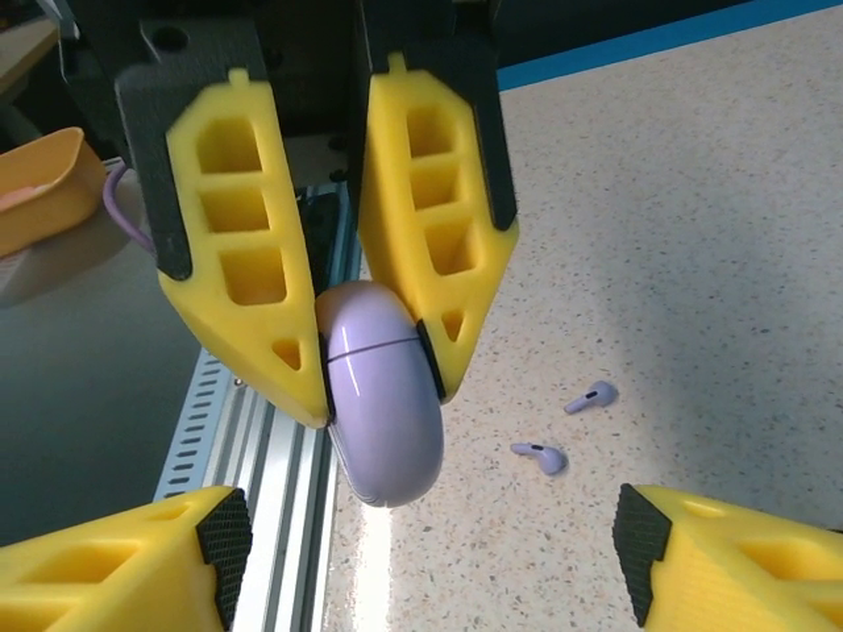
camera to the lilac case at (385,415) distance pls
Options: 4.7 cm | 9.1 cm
9.1 cm
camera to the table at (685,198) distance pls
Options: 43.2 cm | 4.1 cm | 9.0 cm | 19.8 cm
43.2 cm
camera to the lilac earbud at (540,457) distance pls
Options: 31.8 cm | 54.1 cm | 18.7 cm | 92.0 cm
31.8 cm
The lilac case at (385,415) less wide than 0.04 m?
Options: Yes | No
Yes
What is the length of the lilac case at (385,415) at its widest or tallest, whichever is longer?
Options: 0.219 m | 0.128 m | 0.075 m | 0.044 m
0.044 m
